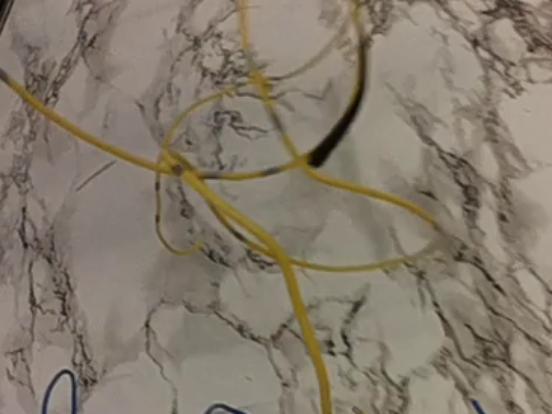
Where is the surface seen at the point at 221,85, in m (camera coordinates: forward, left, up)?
(0.303, 0.033, 0.072)

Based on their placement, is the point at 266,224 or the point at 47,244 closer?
the point at 266,224

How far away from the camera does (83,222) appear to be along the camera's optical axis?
27.3cm

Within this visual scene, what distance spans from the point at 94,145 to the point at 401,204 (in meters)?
0.183

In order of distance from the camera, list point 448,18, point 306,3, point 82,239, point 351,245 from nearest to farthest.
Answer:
point 351,245
point 82,239
point 448,18
point 306,3

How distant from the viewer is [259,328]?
22.0cm

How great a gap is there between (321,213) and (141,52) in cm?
18.6

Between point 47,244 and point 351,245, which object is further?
point 47,244

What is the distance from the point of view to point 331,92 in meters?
0.282

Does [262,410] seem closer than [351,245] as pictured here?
Yes

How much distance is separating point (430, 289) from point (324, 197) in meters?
0.068

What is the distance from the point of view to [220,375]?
0.213m

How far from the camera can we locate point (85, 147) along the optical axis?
0.303 metres

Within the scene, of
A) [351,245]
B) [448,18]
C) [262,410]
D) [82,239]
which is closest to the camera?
[262,410]

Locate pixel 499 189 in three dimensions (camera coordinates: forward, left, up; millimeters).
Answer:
(229, -104, 10)

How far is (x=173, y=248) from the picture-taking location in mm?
251

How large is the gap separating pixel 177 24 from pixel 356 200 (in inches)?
7.66

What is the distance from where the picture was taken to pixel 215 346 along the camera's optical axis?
22.0 cm

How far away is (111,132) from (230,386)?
0.567 ft

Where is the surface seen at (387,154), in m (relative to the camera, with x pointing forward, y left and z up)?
(0.252, -0.055, 0.026)

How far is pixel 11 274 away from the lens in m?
0.267

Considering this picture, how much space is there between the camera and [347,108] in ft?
0.899

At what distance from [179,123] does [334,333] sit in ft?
0.501
